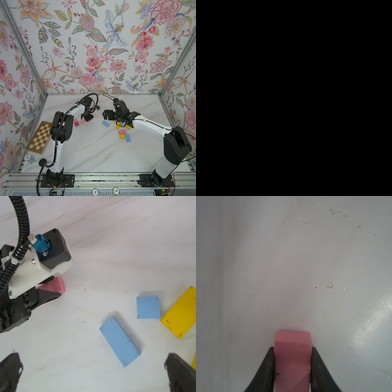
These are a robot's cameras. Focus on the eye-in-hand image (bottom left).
the blue square block located at (x=148, y=307) to the light blue oblong block located at (x=119, y=341) straight line:
0.061 metres
the light blue oblong block located at (x=119, y=341) width, estimated:
0.030 metres
breadth of the blue square block located at (x=148, y=307):
0.031 metres
